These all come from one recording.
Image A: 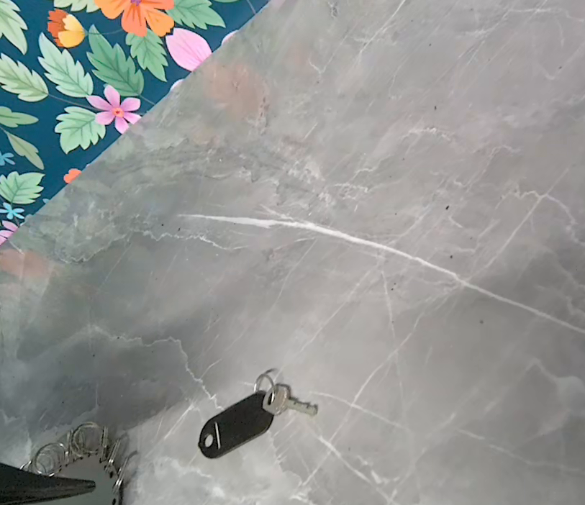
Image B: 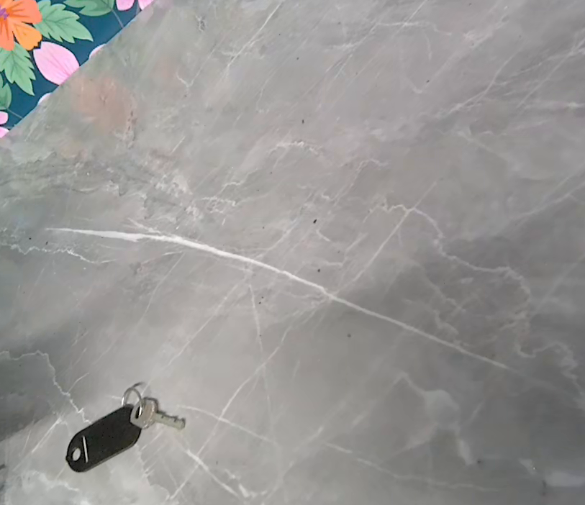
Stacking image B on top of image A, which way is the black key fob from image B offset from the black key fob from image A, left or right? left
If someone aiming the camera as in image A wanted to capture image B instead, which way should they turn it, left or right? right
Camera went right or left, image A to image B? right
